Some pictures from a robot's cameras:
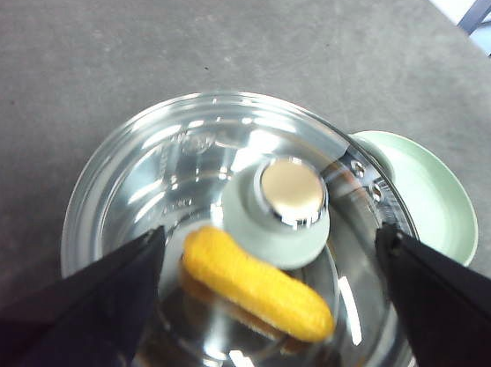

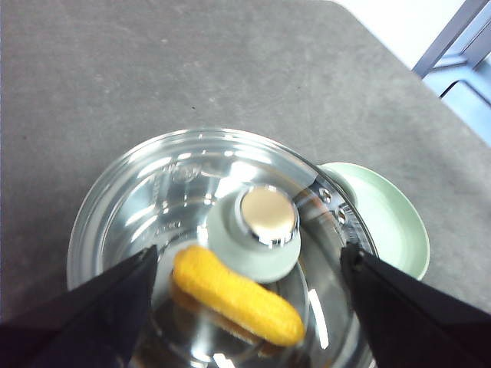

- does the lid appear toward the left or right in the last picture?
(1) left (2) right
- 1
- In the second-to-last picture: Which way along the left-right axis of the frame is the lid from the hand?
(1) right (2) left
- 2
